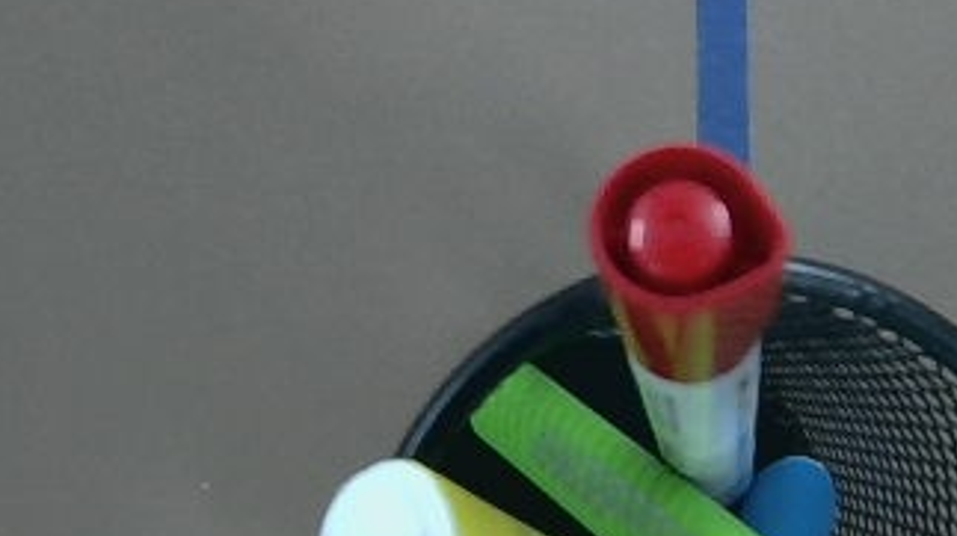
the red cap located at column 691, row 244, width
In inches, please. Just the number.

0.6

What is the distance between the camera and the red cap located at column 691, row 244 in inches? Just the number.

4.7

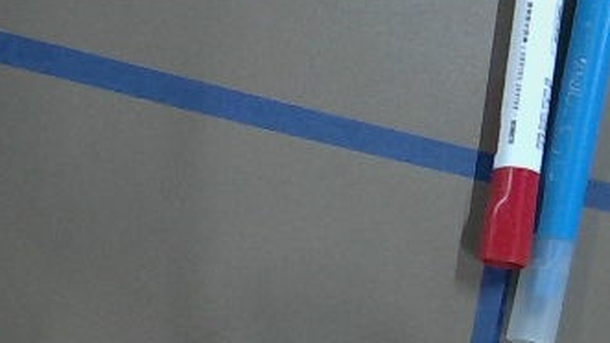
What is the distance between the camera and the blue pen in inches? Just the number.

10.9

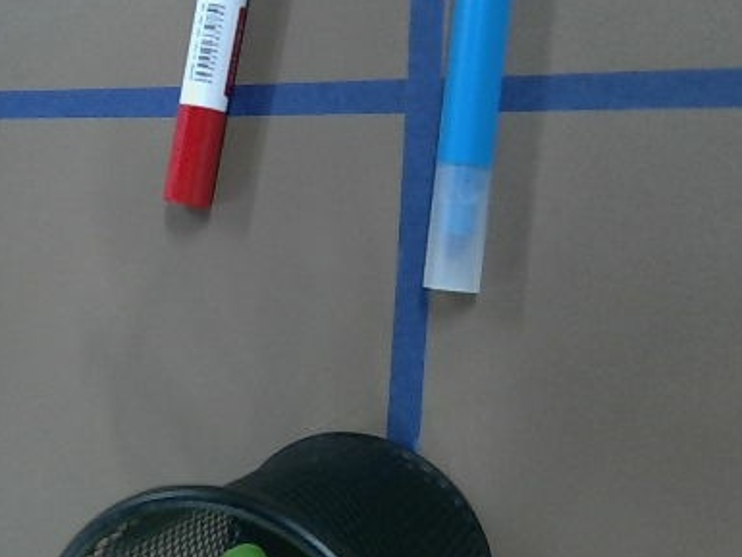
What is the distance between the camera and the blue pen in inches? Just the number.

9.5

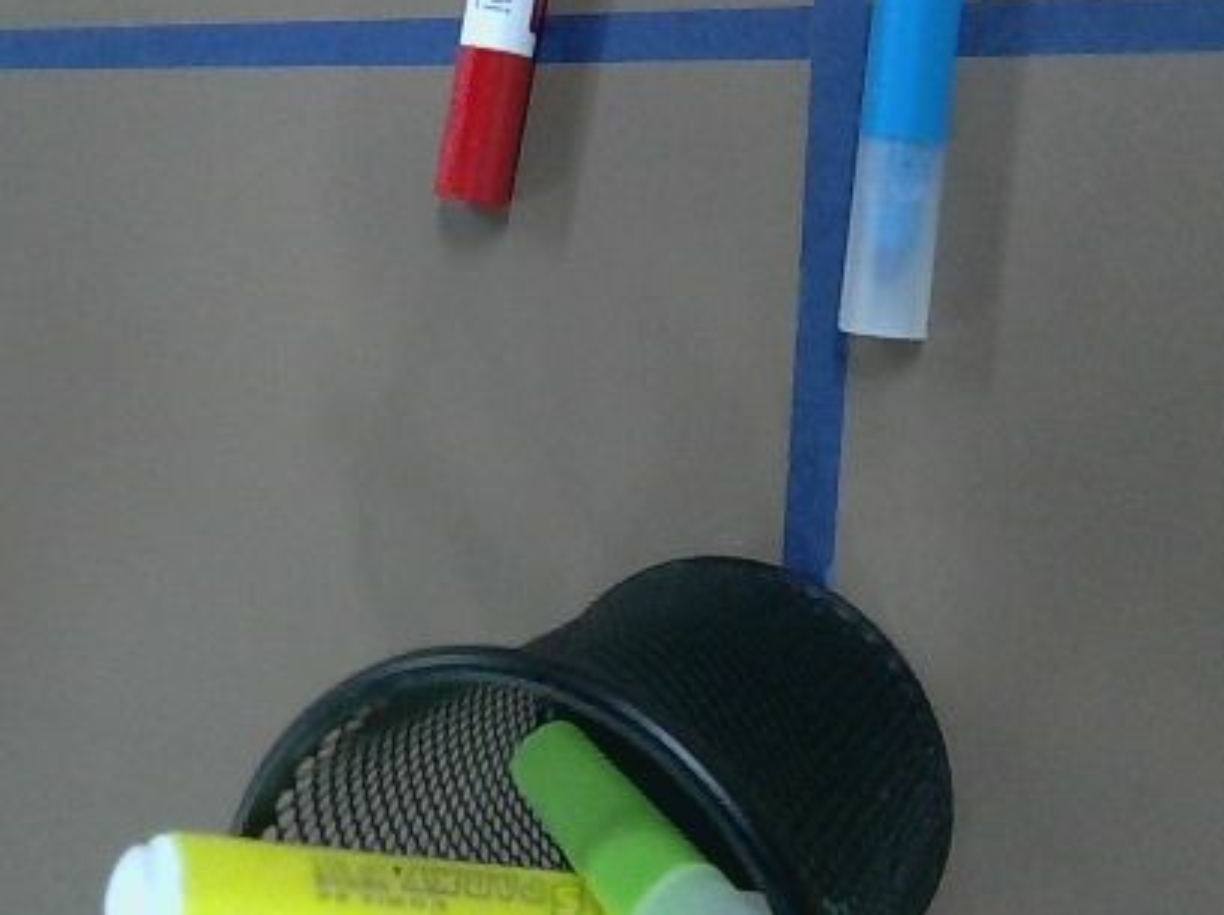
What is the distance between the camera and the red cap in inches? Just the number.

10.8

